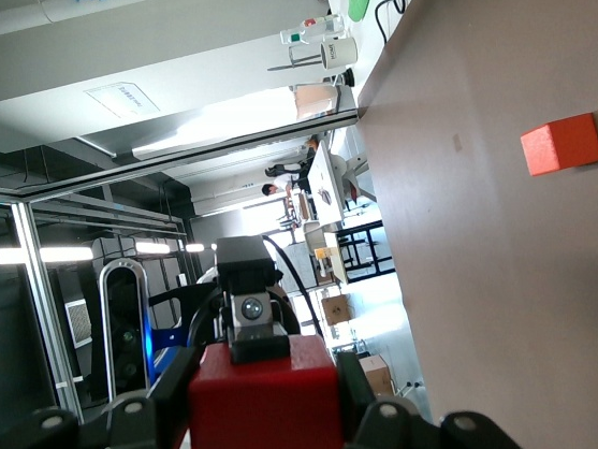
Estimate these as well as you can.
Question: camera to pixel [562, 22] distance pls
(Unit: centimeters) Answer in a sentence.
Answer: That's 42.8 cm.

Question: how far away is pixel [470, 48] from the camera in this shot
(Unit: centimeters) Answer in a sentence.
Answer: It's about 61.6 cm away.

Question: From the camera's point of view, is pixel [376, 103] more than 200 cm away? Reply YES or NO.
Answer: NO

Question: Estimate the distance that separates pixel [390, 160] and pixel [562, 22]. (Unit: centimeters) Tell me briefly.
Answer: Approximately 74.8 cm.

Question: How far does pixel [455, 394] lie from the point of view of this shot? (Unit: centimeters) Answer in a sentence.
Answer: It's about 110.1 cm away.

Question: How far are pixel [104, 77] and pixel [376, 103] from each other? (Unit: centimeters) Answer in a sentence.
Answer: They're about 220.0 cm apart.

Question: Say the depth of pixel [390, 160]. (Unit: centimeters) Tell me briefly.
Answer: Roughly 117.5 cm.

